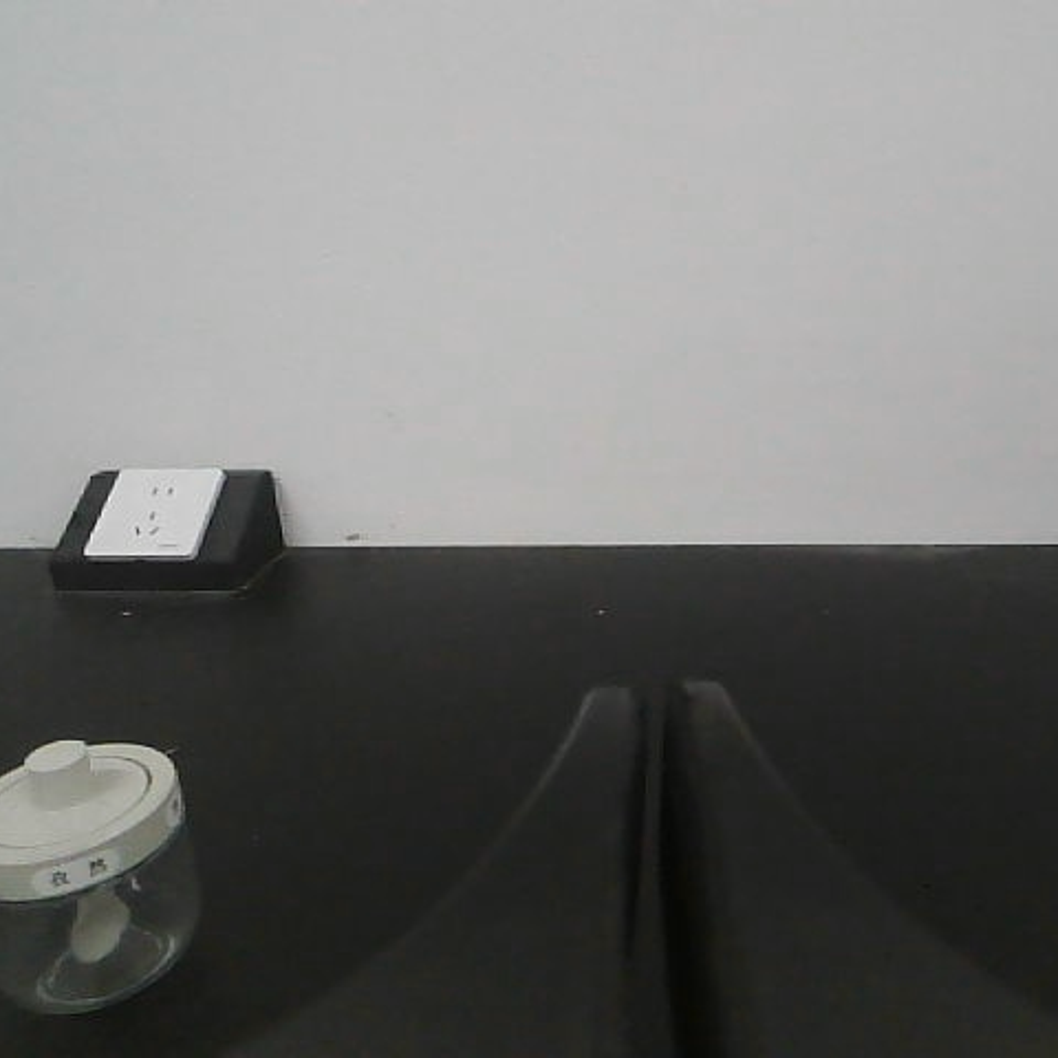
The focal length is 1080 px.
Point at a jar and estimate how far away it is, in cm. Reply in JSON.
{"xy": [71, 849], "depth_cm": 39.8}
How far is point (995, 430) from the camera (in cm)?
83.0
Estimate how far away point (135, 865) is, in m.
0.414
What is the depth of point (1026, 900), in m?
0.475
